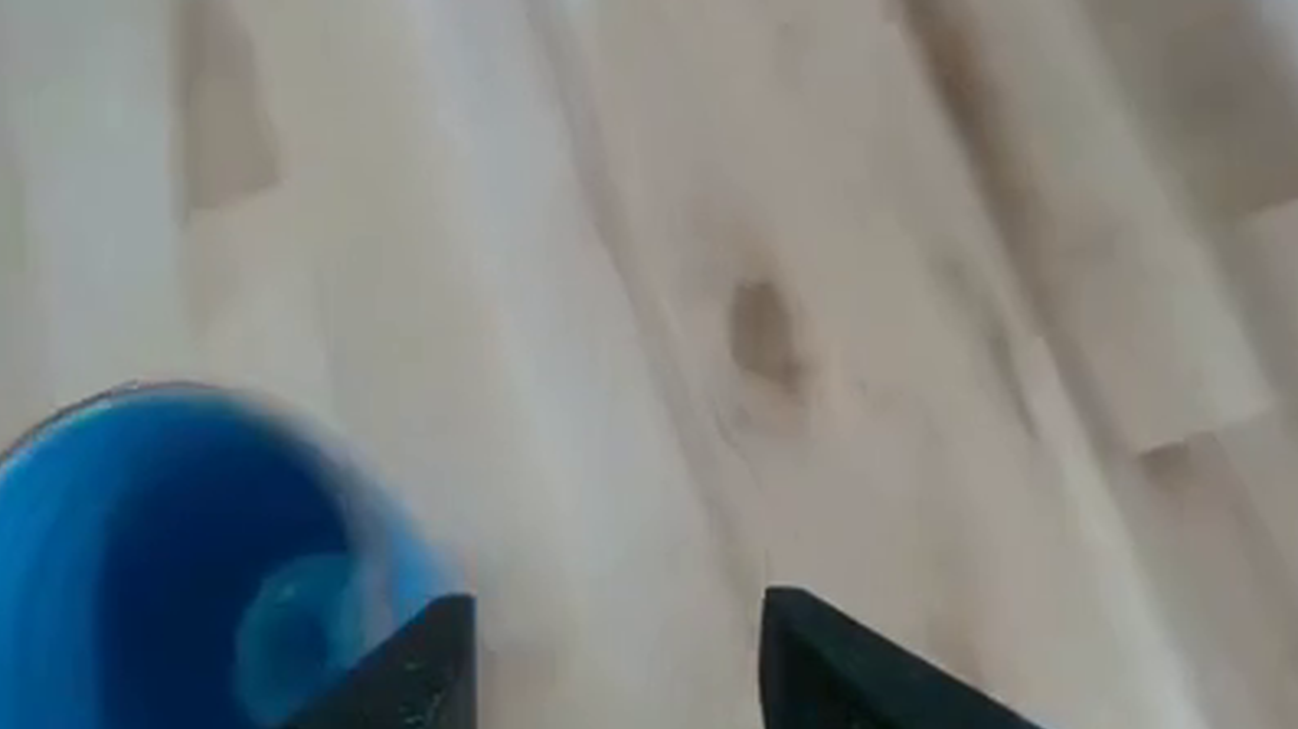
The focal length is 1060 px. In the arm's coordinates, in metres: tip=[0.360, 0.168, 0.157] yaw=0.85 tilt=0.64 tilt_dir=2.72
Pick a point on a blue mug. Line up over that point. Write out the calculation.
Blue mug: pixel (129, 652)
Spot straight below the gripper: (708, 691)
Error right in the picture: about -0.123 m
Error up in the picture: about 0.007 m
Picture right, in the arm's axes = (cos(yaw), sin(yaw)) = (cos(0.85), sin(0.85)) = (0.660, 0.751)
Picture up, in the arm's axes = (-sin(yaw), cos(yaw)) = (-0.751, 0.660)
Move = error right * picture right + error up * picture up = -0.123 * (0.660, 0.751) + 0.007 * (-0.751, 0.660) = (-0.086, -0.088) m
Target = tip + move = (0.360, 0.168) + (-0.086, -0.088) = (0.274, 0.080) m
Length of the move = sqrt((-0.086)^2 + (-0.088)^2) = 0.123 m
Lined up to begin with (within 0.02 m)? 0.123 >= 0.02, so no
